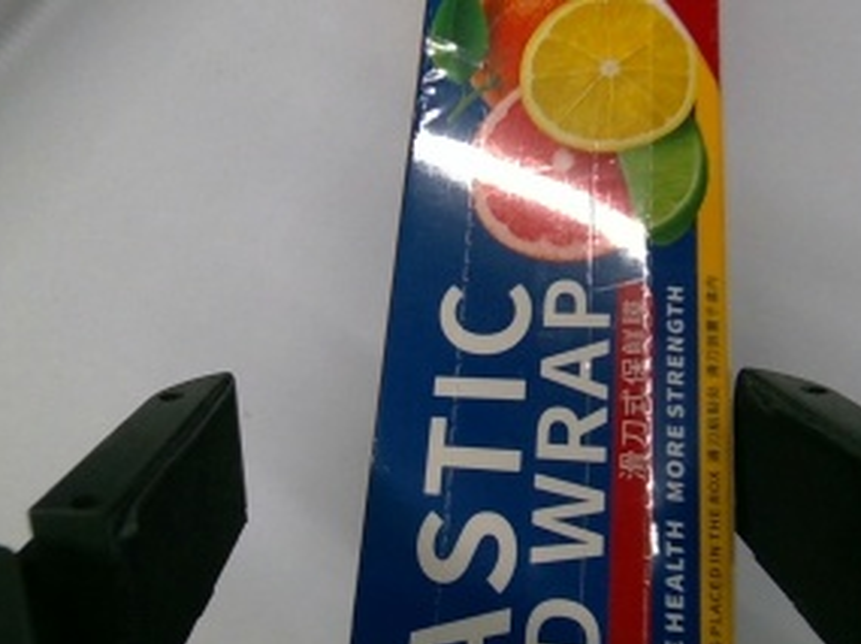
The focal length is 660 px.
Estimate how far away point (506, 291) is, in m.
0.104
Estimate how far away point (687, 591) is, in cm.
8.7
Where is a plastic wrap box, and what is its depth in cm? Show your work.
Location: (551, 391)
Endpoints: (385, 362), (726, 362)
Size in the image = 726 − 385 = 341 px
Actual size ≈ 5.0 cm
Depth = focal length × actual size ÷ size in the image = 660 × 5.0 ÷ 341 = 9.7 cm
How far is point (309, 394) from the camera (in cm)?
16.3
